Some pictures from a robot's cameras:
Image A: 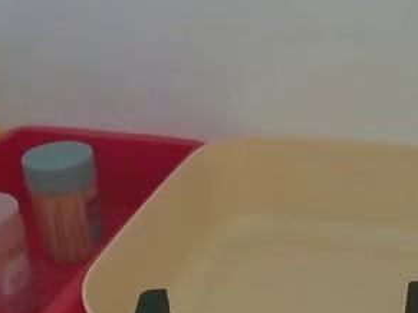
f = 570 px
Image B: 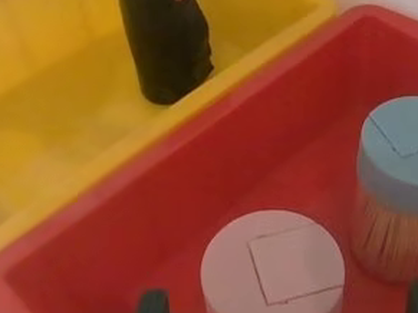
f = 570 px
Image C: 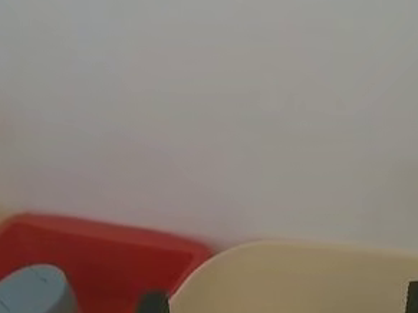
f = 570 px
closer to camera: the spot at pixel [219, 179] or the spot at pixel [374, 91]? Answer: The spot at pixel [374, 91]
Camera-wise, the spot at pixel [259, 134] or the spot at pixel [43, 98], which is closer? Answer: The spot at pixel [259, 134]
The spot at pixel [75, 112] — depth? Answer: 379 mm
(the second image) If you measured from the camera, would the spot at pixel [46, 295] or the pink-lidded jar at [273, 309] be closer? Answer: The pink-lidded jar at [273, 309]
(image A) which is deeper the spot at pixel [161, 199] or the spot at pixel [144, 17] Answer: The spot at pixel [144, 17]
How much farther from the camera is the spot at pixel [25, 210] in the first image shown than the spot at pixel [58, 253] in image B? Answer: 256 mm
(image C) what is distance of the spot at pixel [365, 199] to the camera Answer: 306 mm
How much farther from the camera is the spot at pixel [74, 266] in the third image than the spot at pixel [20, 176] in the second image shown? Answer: 91 mm
